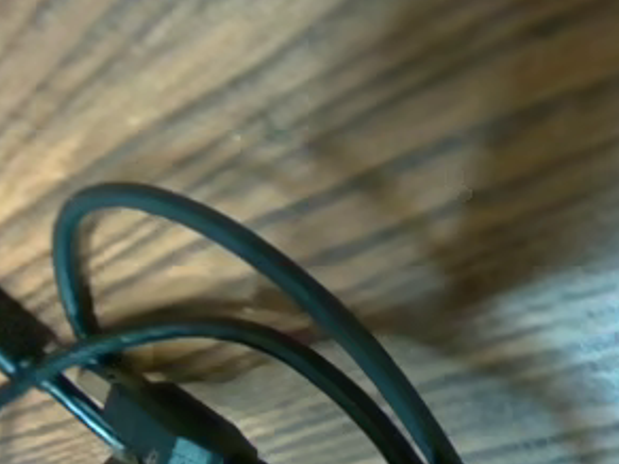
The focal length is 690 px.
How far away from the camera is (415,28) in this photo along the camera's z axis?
3.77 inches

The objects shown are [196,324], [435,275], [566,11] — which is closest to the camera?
[566,11]

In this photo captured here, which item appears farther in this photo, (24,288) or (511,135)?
(24,288)

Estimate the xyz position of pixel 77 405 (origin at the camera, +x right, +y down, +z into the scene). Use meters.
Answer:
(-0.051, 0.038, 0.151)

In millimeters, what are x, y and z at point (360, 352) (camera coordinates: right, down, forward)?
(8, 19, 109)

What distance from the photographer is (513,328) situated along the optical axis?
11.0 cm

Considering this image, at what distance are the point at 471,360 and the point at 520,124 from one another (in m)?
0.041

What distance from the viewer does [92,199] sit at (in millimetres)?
127

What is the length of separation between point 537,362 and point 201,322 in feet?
0.199

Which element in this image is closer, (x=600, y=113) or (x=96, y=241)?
(x=600, y=113)

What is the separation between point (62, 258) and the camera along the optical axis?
13.7cm

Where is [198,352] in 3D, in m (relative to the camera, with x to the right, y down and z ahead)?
(-0.022, 0.024, 0.137)

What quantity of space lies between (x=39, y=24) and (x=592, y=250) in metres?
0.097

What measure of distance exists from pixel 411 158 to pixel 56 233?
7.3cm

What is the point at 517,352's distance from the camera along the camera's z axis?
112 millimetres

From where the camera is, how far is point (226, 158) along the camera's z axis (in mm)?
116

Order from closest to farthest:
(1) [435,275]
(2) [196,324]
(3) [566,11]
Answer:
1. (3) [566,11]
2. (1) [435,275]
3. (2) [196,324]

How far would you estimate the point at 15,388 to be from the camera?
15.5 centimetres

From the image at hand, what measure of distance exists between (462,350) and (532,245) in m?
0.023

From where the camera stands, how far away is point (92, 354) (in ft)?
0.468

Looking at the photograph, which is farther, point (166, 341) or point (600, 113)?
point (166, 341)

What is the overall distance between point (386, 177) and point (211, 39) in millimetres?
35

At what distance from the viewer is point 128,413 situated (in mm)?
136
